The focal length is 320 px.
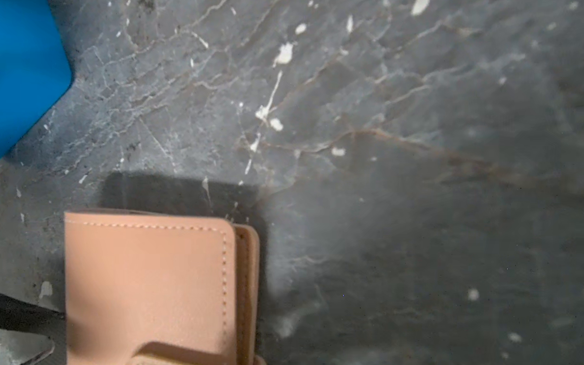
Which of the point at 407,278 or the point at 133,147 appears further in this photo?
the point at 133,147

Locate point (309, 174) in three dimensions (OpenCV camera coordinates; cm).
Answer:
(0.4, -0.2, 10.2)

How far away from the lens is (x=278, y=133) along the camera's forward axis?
10.5cm

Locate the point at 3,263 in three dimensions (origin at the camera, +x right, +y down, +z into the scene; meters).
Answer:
(-0.164, 0.042, 0.154)

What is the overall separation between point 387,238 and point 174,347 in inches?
2.80

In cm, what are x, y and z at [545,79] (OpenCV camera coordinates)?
(5.5, -2.1, 8.7)

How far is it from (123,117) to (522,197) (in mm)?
132

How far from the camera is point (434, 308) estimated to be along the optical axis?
0.092m

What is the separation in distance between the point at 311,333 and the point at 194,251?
0.044m

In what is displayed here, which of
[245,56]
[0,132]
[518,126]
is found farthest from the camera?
[0,132]

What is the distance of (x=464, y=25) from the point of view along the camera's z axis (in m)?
0.091

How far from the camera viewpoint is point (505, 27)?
0.089 meters

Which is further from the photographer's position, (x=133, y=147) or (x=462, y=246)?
(x=133, y=147)

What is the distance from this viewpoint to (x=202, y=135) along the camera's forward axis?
0.114 meters

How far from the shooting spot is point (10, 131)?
0.136 meters

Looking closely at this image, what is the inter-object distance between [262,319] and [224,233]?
0.110 ft

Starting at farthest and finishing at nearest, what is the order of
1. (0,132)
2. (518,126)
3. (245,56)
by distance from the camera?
1. (0,132)
2. (245,56)
3. (518,126)

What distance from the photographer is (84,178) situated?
133 millimetres

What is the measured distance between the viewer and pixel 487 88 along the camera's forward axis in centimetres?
9.0

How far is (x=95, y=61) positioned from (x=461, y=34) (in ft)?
0.437

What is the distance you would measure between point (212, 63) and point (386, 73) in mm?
57

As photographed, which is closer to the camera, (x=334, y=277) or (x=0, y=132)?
(x=334, y=277)

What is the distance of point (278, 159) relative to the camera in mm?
105
